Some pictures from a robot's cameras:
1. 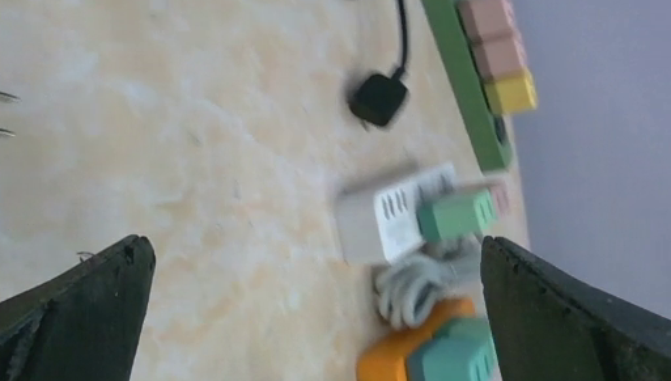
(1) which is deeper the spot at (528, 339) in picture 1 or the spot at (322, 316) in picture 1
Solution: the spot at (322, 316) in picture 1
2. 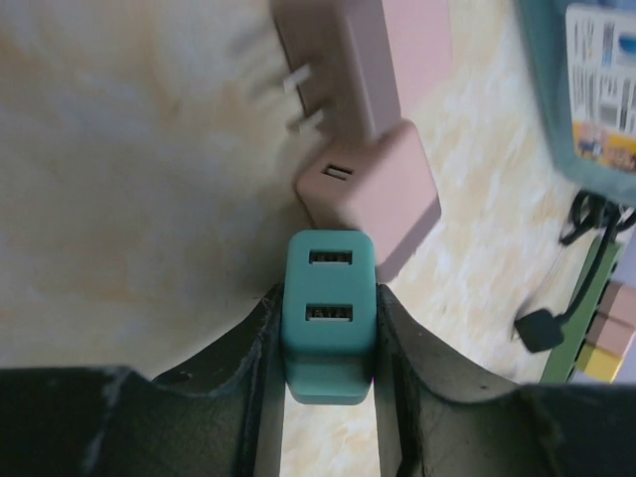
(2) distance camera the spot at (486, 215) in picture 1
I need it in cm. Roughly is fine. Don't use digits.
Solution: forty-one centimetres
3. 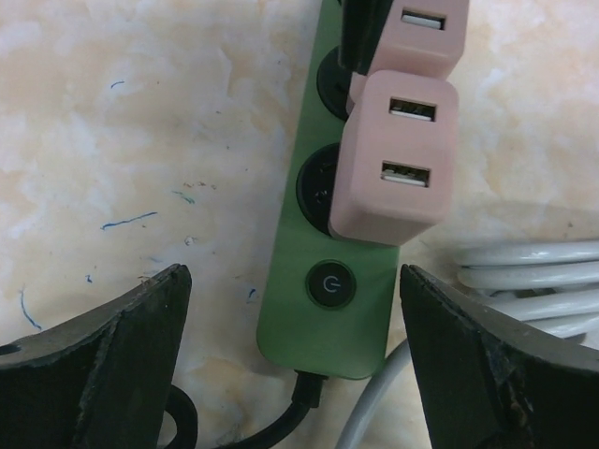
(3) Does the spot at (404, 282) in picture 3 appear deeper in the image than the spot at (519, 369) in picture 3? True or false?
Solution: true
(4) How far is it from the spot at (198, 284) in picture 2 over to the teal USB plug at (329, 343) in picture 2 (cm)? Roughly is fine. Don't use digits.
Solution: four centimetres
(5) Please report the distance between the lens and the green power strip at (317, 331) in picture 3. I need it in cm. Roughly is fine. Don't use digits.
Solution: fourteen centimetres
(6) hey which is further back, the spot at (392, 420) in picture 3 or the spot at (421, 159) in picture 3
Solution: the spot at (392, 420) in picture 3
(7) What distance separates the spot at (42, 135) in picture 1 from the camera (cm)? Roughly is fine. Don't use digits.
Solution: twenty-two centimetres
